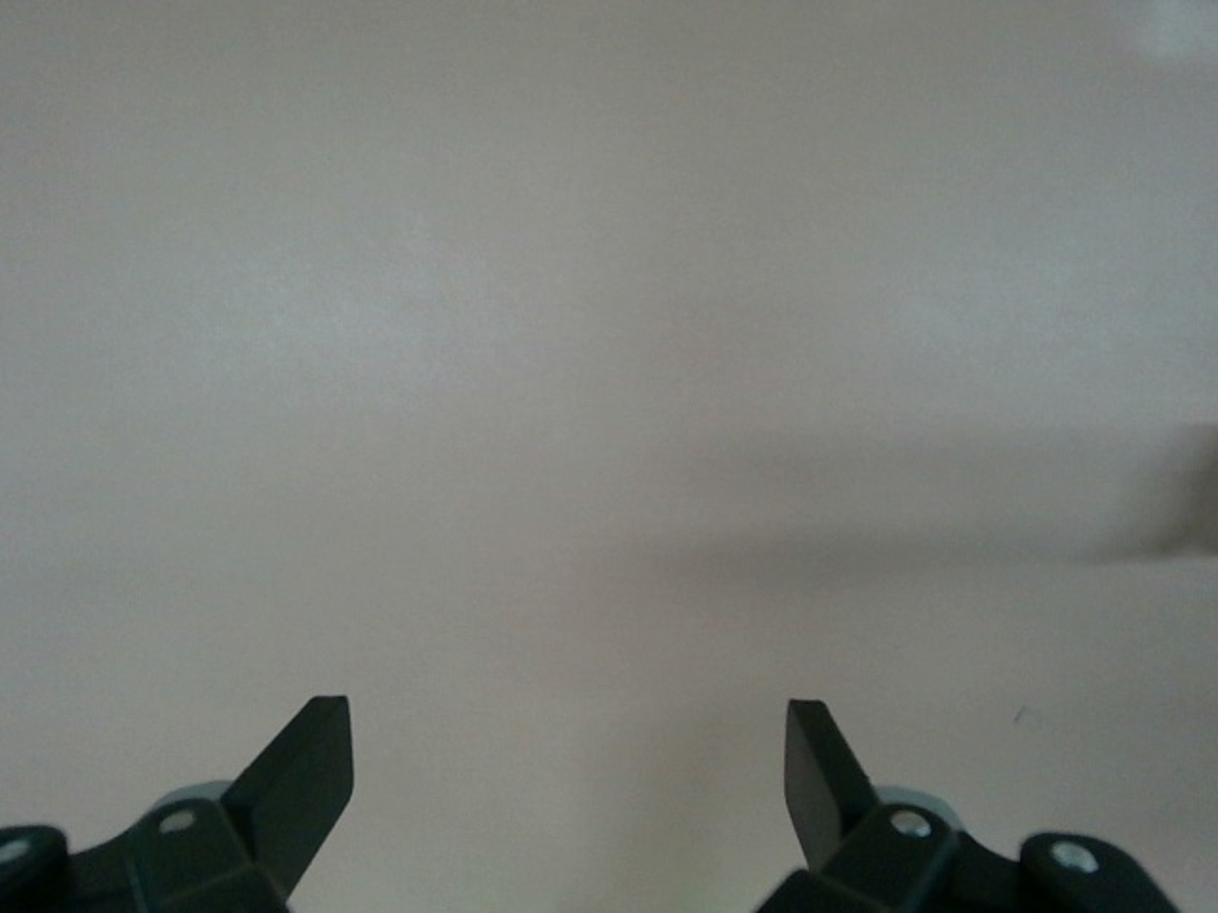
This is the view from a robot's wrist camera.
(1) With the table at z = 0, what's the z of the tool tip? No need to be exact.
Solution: Approx. 48 cm
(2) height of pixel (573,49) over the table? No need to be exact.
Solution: Approx. 0 cm
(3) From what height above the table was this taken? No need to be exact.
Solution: Approx. 64 cm
